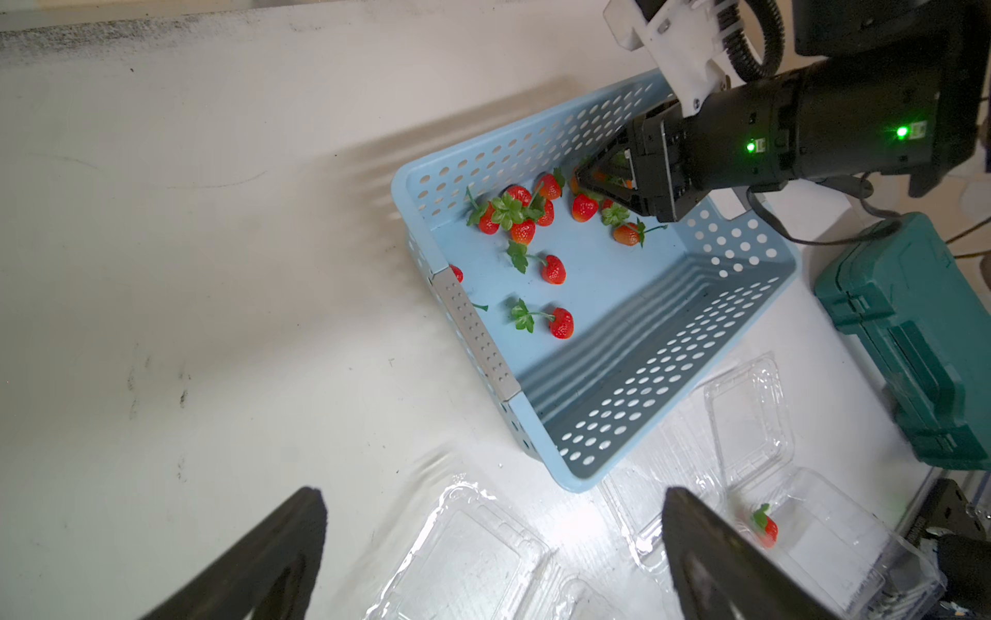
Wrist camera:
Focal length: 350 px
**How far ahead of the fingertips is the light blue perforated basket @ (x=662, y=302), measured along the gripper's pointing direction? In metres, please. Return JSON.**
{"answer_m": 0.251}

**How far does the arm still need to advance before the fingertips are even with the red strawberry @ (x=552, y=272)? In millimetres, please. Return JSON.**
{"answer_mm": 220}

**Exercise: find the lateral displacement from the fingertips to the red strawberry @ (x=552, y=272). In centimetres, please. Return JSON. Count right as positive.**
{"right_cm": 5.1}

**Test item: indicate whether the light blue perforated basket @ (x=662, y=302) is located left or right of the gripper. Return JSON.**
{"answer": "right"}

